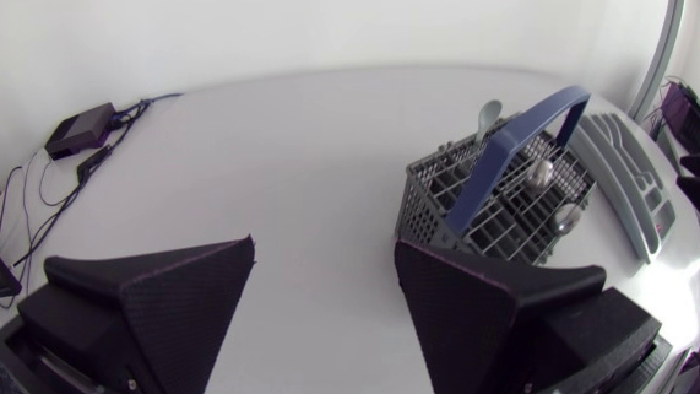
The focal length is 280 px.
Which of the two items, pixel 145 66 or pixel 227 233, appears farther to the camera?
pixel 145 66

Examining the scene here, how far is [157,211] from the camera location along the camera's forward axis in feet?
1.182

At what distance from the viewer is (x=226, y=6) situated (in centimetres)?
42.9

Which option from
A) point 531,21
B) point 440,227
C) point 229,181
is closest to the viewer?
point 440,227

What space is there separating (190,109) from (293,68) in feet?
0.840

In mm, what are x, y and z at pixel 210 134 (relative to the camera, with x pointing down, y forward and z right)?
(-115, 466, -262)

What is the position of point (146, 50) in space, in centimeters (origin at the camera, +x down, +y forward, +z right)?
(-33.0, 44.9, -46.9)

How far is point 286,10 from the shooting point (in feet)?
1.536

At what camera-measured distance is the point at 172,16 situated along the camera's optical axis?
1.340 feet

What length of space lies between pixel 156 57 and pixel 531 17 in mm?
971

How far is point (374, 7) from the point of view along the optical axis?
19.42 inches

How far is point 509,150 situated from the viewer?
146 millimetres

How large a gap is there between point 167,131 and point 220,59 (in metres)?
0.205

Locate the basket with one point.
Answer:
(503, 200)

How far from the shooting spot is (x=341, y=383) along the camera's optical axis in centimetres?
24.1

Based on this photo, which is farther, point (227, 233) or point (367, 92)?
point (367, 92)

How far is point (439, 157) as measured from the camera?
0.269 metres

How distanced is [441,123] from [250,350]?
469 millimetres
